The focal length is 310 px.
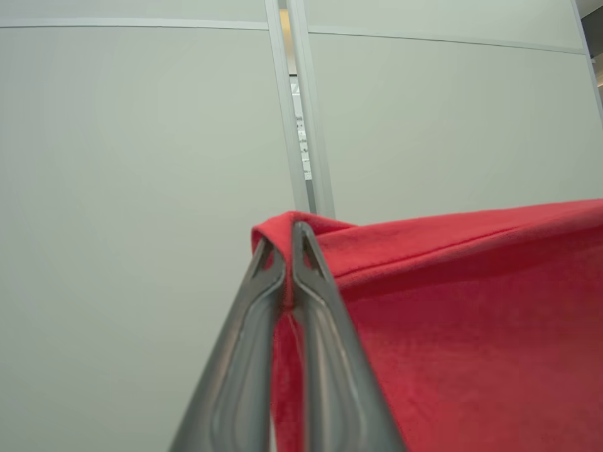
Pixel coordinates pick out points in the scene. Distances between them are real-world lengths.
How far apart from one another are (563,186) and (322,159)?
0.70m

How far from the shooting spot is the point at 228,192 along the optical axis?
1.905 ft

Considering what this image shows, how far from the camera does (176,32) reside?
1.862ft

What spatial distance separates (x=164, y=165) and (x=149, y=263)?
0.18 metres

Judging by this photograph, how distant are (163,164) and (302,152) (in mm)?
276

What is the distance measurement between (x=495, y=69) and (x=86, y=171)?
99.2cm

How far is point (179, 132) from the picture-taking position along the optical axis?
55.8 cm

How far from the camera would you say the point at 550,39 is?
0.89 metres

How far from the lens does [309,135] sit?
63.8 cm

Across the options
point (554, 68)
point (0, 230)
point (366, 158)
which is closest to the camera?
point (0, 230)

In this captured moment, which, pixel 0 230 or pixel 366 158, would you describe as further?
pixel 366 158

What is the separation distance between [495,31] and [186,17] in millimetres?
801

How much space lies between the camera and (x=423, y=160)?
2.378ft

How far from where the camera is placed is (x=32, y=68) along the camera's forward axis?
0.48 m

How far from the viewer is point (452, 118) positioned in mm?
757

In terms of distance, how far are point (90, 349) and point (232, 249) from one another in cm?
29.2

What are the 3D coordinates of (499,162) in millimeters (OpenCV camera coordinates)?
(496, -160, 794)

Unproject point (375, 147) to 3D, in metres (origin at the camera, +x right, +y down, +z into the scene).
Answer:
(0.165, -0.176, 0.691)

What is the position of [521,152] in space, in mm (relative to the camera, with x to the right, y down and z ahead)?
(572, -191, 821)

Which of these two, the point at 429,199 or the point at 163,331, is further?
the point at 429,199

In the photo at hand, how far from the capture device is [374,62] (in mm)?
698

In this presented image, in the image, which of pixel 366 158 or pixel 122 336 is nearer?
pixel 122 336

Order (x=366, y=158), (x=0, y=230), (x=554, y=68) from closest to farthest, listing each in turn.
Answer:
1. (x=0, y=230)
2. (x=366, y=158)
3. (x=554, y=68)
